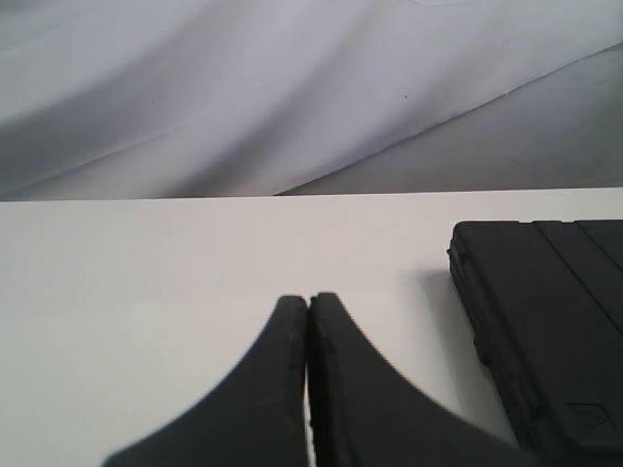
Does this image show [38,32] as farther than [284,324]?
Yes

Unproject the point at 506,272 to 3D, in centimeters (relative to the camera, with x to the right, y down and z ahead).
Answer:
(15.7, 3.1, 43.0)

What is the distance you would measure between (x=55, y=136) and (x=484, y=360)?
82.7 centimetres

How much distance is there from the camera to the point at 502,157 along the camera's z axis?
986mm

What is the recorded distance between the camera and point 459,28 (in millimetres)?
879

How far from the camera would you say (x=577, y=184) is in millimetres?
1018

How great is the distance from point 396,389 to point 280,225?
21.87 inches

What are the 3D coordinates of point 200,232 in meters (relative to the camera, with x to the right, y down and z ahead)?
(-0.131, -0.001, 0.621)

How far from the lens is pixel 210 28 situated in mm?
865

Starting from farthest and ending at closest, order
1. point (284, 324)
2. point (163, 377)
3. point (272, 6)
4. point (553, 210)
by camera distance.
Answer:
1. point (272, 6)
2. point (553, 210)
3. point (163, 377)
4. point (284, 324)

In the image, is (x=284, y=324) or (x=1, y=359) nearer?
(x=284, y=324)

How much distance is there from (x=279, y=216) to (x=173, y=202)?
155mm

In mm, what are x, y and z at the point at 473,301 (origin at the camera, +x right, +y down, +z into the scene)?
(131, 55, 434)

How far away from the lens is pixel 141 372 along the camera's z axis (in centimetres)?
41.7

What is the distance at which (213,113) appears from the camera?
0.920 metres

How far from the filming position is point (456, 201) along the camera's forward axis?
2.223 ft

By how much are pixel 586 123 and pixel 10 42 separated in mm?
1013

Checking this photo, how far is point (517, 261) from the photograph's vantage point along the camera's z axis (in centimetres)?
44.5

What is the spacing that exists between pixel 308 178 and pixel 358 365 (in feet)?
2.980

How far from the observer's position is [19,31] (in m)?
0.874

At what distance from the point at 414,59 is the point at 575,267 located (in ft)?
1.849

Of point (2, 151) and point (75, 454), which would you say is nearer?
point (75, 454)

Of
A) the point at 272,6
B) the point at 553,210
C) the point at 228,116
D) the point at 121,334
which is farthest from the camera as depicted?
the point at 228,116
